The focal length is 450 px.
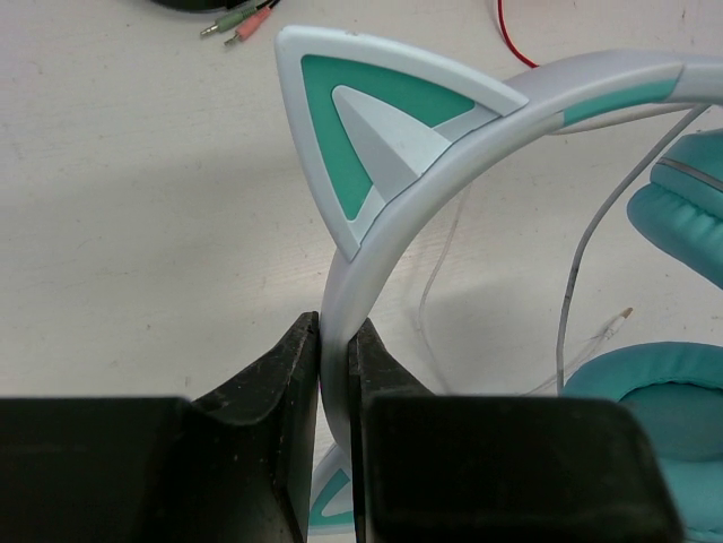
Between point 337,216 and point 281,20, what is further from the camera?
point 281,20

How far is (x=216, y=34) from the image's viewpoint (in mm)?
331

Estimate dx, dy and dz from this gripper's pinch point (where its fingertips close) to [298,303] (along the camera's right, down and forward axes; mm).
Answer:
(-33, 3, 163)

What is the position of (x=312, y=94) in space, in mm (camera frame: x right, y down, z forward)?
(-9, -39, 96)

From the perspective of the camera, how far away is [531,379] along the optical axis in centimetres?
32.8

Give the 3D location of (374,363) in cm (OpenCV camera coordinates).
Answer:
(0.5, 2.0, 10.0)

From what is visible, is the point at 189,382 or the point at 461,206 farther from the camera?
the point at 461,206

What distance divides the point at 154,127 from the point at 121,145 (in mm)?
26

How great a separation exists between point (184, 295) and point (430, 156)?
0.246 meters

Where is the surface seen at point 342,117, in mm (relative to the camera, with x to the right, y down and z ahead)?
(-2, -35, 97)

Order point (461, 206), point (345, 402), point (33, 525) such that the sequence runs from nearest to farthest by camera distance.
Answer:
1. point (33, 525)
2. point (345, 402)
3. point (461, 206)

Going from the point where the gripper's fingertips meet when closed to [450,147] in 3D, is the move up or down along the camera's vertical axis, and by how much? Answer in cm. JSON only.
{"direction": "up", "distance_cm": 4.5}

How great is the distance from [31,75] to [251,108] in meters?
0.153

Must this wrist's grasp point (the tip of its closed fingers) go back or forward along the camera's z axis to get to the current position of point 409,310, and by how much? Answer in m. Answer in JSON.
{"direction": "forward", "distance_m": 0.174}

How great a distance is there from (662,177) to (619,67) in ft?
0.160

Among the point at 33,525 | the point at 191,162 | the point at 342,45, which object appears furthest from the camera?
the point at 191,162

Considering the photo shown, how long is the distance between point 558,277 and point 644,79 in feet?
0.902

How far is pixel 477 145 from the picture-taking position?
0.316ft

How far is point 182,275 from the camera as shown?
0.304 m

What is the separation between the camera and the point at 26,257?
0.292m

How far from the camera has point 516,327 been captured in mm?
332

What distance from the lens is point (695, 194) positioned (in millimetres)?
117

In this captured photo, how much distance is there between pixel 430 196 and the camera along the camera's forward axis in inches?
4.01

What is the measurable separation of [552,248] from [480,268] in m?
0.063

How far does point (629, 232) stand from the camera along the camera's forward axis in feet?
1.169

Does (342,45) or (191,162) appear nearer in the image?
(342,45)

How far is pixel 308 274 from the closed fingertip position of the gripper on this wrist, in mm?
170
